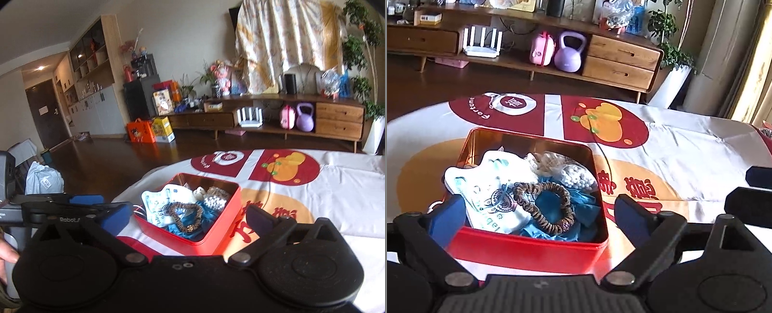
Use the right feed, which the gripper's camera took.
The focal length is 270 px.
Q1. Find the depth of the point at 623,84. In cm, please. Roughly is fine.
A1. 186 cm.

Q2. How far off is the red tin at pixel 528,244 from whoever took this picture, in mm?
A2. 264 mm.

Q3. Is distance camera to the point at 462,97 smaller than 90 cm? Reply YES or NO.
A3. NO.

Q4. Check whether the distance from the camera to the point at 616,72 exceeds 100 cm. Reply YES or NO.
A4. YES.

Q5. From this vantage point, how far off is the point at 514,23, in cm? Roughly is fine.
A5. 182 cm.

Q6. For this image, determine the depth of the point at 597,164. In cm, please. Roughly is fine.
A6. 49 cm.

